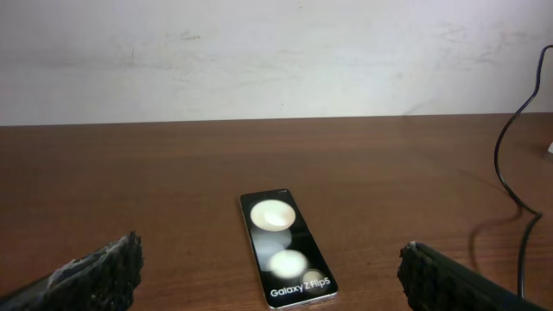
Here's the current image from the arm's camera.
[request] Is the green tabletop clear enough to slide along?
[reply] The tabletop is brown, not green
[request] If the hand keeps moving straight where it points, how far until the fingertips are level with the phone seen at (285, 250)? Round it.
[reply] 0.16 m
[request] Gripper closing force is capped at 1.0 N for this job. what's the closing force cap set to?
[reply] The closing force is capped at 1.0 N.
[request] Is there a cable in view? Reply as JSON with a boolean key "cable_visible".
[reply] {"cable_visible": true}
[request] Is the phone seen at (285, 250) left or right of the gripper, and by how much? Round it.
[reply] Right 0.01 m
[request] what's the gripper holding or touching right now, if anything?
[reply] Nothing, jaws are open
